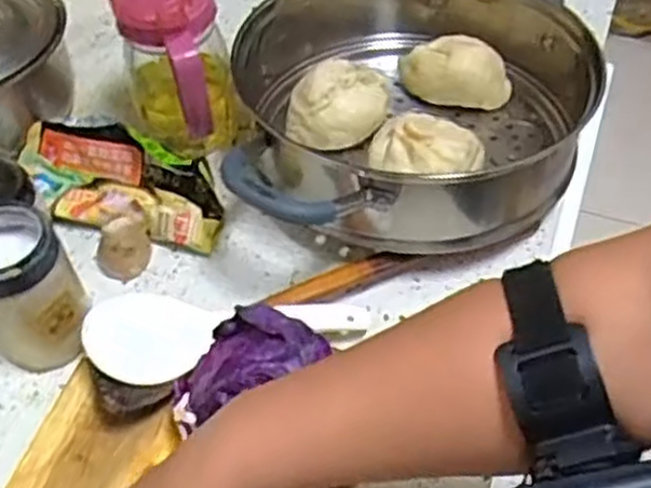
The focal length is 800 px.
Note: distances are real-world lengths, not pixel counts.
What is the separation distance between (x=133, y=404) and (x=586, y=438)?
0.295 m

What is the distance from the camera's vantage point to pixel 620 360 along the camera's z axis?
0.303 metres

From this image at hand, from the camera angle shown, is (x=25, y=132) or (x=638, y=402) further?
(x=25, y=132)

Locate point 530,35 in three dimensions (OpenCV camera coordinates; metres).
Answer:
(0.184, -0.188, 0.708)

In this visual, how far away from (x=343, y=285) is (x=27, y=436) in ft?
0.779

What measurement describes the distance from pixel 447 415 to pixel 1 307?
1.037 feet

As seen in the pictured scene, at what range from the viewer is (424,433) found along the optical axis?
0.324 metres

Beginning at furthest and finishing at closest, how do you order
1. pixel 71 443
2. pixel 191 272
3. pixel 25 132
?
pixel 25 132
pixel 191 272
pixel 71 443

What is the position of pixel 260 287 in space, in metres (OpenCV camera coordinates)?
(-0.049, 0.033, 0.616)

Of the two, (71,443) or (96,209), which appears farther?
(96,209)

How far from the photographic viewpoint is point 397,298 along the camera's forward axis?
0.608 m

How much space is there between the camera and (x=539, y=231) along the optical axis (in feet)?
2.072

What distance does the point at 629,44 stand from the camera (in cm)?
220.4

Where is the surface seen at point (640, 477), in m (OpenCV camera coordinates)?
(0.117, 0.086, 0.298)

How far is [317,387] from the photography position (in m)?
0.342

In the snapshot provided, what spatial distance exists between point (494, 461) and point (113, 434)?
0.287 metres

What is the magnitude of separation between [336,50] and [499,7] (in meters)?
0.157

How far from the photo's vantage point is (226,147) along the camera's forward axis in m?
0.696

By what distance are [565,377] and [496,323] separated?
0.034 metres

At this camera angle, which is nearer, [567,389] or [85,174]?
[567,389]

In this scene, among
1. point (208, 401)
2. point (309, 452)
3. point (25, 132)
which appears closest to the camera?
point (309, 452)

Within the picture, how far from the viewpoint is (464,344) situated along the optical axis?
12.68 inches

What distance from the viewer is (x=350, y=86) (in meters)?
0.663
